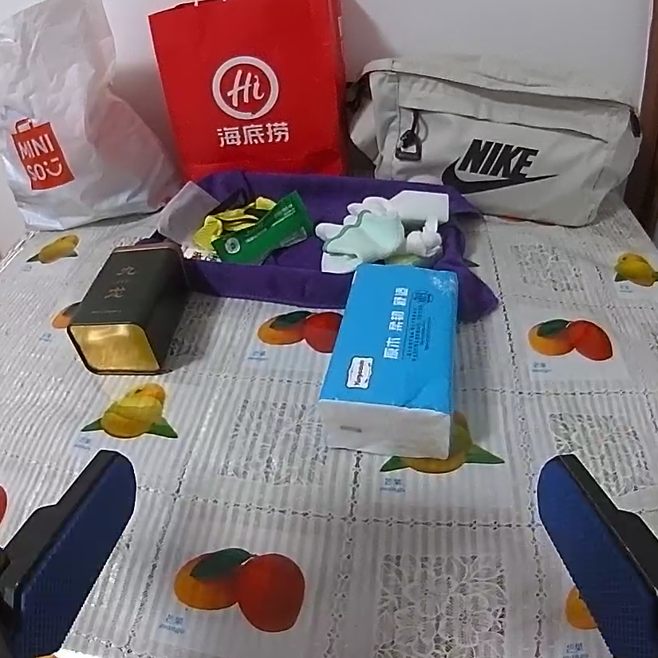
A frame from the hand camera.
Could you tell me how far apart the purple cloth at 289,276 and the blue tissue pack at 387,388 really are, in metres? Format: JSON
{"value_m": 0.182}
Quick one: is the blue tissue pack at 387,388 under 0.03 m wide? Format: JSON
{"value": false}
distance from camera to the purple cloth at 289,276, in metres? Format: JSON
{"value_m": 0.457}
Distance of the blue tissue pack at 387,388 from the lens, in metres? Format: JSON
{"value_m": 0.315}
